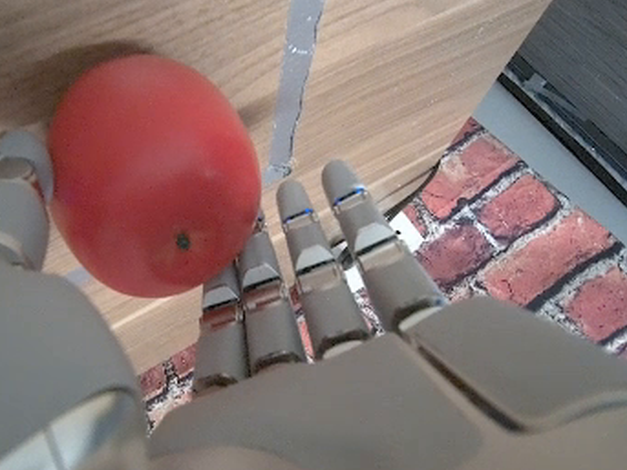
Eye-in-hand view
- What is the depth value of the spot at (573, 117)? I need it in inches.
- 63.7 in
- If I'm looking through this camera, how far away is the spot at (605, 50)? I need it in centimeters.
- 143.7 cm
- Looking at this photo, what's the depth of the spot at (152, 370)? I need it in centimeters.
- 44.6 cm
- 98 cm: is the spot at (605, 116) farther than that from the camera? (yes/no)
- yes
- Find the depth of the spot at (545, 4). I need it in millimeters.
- 334 mm
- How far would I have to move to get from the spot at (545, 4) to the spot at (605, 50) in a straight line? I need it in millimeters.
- 1325 mm
